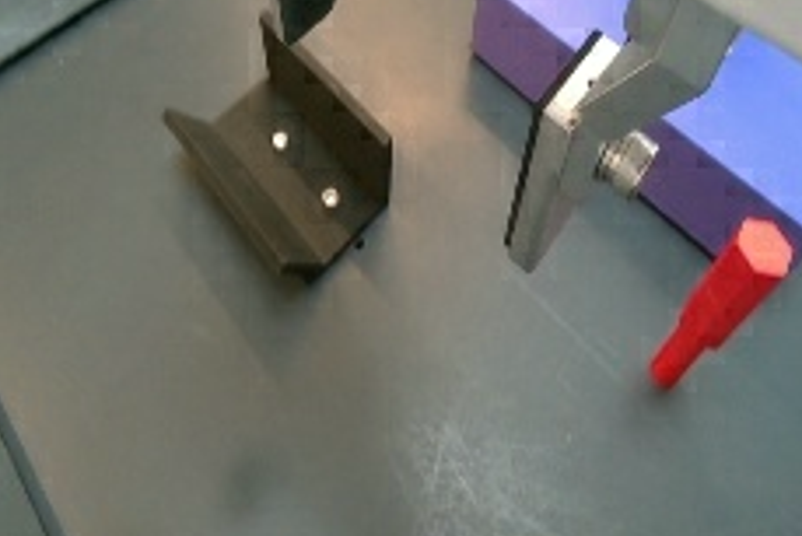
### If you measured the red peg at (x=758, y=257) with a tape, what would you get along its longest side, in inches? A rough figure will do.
4 inches

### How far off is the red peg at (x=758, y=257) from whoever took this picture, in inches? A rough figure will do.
9 inches

